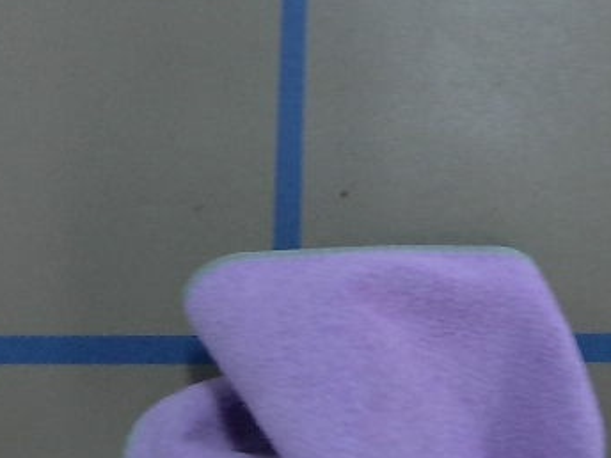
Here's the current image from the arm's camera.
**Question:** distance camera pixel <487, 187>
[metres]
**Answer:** 0.30 m.

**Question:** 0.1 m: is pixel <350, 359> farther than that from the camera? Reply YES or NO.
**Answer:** YES.

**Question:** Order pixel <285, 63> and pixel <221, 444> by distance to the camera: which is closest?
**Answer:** Pixel <221, 444>.

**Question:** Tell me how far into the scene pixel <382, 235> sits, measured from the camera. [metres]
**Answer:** 0.30 m.

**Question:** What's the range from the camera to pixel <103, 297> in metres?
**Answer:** 0.30 m.

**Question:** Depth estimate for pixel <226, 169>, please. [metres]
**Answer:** 0.31 m.

